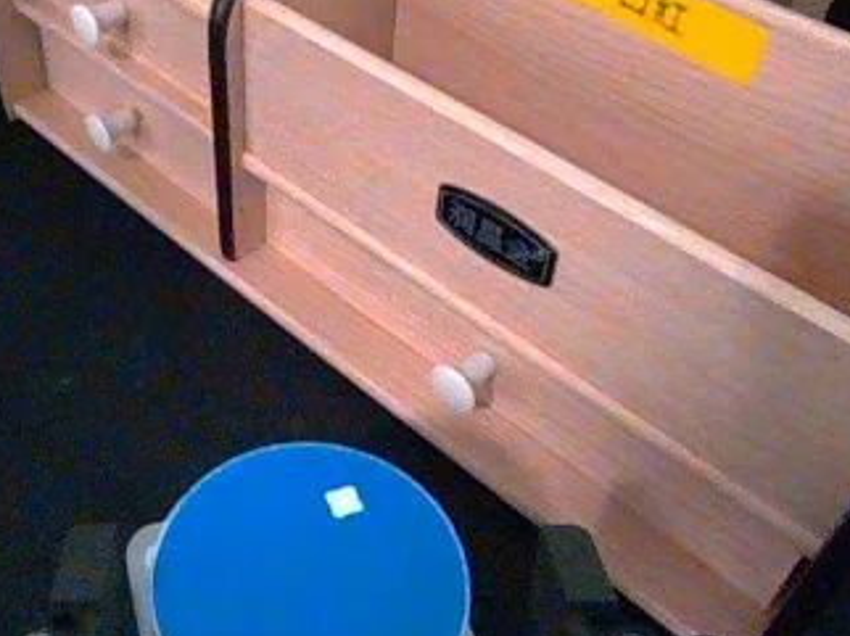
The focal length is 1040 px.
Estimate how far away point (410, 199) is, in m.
0.230
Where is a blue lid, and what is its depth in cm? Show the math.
Pixel: (312, 592)
Edge pixels: (154, 591), (468, 591)
Span in the image = 468 - 154 = 314 px
True span ~ 5.2 cm
Depth = focal length * true span / span in the image = 1040 * 5.2 / 314 = 17.2 cm
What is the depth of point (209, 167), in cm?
30.2
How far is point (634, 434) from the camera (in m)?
0.212
